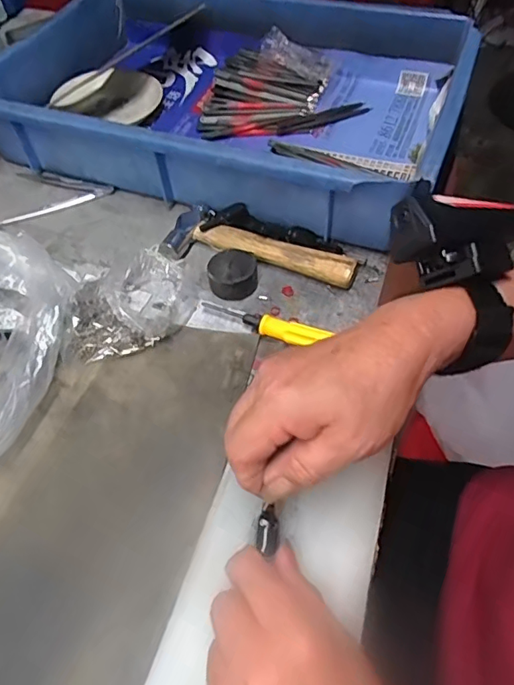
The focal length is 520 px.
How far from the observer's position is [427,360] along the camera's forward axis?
253 mm

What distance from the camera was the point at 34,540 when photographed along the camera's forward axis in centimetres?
30.3

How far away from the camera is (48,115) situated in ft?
1.422

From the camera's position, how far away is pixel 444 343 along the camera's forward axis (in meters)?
0.253

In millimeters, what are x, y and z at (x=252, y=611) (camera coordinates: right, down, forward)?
(-2, 118, 234)

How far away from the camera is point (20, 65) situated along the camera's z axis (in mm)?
521

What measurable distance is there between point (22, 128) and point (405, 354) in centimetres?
41.1

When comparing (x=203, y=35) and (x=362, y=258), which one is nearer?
(x=362, y=258)

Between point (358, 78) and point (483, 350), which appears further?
point (358, 78)

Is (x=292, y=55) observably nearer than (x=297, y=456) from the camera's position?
No

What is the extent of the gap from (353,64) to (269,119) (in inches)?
5.06

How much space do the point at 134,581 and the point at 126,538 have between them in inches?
0.96

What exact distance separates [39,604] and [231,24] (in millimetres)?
618

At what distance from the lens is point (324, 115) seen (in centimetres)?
54.4

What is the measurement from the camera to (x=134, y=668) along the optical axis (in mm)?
266

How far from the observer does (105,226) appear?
18.41 inches

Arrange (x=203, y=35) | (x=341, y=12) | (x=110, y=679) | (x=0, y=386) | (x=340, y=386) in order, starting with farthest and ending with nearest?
(x=203, y=35), (x=341, y=12), (x=0, y=386), (x=110, y=679), (x=340, y=386)

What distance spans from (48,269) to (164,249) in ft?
0.305

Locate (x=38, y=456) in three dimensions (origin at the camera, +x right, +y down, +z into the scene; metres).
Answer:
(-0.141, 0.073, 0.334)

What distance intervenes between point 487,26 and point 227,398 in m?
2.349

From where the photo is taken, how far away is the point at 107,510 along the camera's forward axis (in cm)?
31.5

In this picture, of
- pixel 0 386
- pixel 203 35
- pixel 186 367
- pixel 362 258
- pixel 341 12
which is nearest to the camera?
pixel 0 386

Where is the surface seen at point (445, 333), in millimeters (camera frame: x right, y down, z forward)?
(90, -5, 254)
